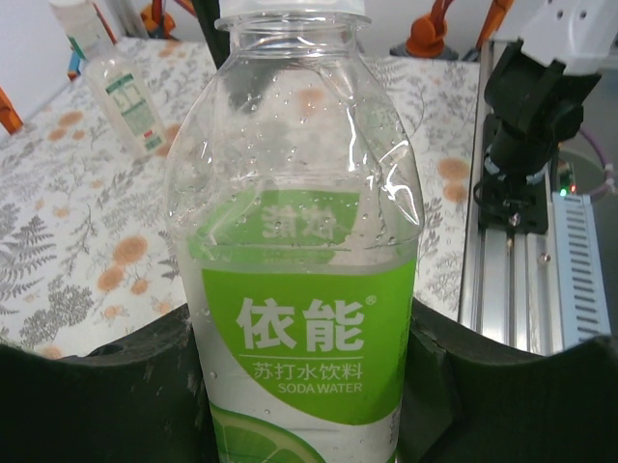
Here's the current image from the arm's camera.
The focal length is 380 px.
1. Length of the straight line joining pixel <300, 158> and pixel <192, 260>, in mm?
30 millimeters
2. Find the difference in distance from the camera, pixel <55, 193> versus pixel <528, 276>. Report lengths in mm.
That's about 138 millimeters.
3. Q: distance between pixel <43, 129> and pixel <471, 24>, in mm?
Looks like 736 millimeters.
